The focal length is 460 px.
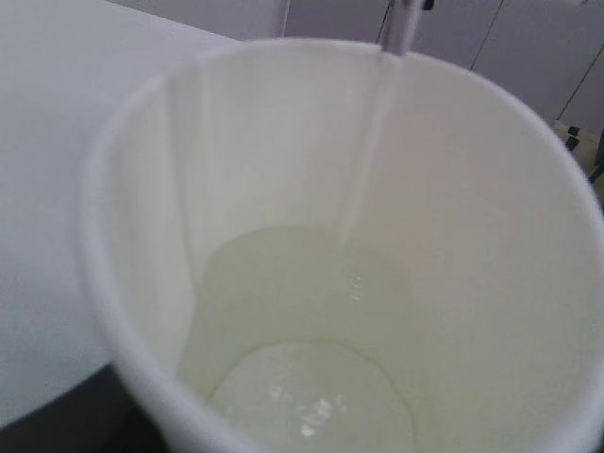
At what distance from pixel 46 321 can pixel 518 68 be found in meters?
1.947

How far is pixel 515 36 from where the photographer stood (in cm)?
172.4

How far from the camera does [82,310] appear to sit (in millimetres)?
223

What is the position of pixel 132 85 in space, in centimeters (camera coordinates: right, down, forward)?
(-14.6, -10.8, 40.2)

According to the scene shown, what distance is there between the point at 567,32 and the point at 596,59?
168 millimetres

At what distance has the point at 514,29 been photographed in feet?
5.607

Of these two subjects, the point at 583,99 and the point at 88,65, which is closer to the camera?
the point at 88,65

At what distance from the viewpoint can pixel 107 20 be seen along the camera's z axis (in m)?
0.492

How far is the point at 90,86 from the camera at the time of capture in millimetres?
383

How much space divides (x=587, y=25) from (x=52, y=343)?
1996mm

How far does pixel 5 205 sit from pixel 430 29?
68.95 inches

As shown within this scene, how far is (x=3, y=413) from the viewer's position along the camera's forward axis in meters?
0.180

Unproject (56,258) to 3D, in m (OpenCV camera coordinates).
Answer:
(-0.128, 0.025, 0.245)

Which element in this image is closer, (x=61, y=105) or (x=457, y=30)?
(x=61, y=105)

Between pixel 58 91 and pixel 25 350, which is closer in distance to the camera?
pixel 25 350

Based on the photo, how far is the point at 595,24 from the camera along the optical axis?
1673mm

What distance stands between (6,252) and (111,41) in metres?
0.288

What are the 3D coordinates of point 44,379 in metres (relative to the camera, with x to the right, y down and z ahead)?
(-0.107, 0.070, 0.195)

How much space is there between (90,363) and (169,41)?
375mm

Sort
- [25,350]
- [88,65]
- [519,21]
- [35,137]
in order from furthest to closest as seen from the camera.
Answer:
[519,21] > [88,65] > [35,137] > [25,350]

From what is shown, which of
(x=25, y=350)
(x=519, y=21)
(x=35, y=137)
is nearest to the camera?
(x=25, y=350)

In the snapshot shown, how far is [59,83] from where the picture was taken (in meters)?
0.377

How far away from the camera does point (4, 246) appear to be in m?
0.242
